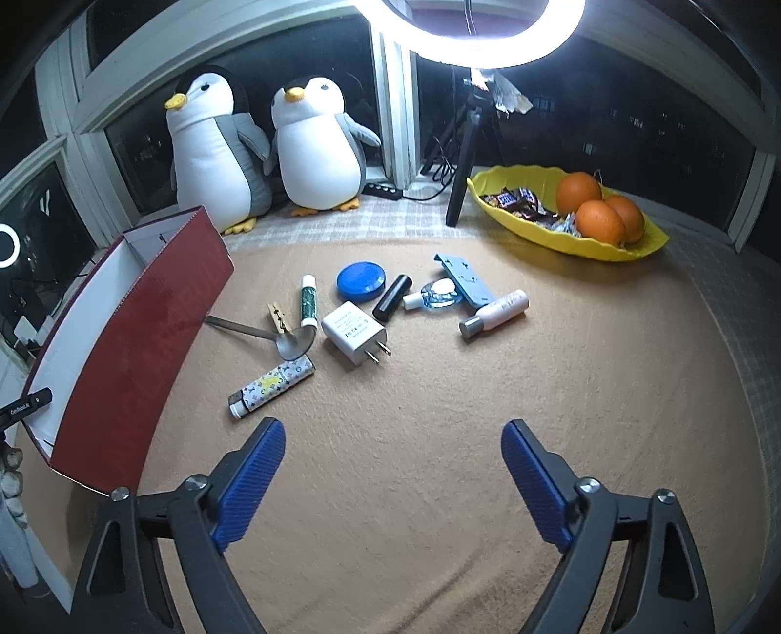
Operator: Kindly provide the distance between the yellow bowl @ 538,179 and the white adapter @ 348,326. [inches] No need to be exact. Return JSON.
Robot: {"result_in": 15}
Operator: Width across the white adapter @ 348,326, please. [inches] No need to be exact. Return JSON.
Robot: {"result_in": 2}
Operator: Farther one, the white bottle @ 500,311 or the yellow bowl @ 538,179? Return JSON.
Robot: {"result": "yellow bowl"}
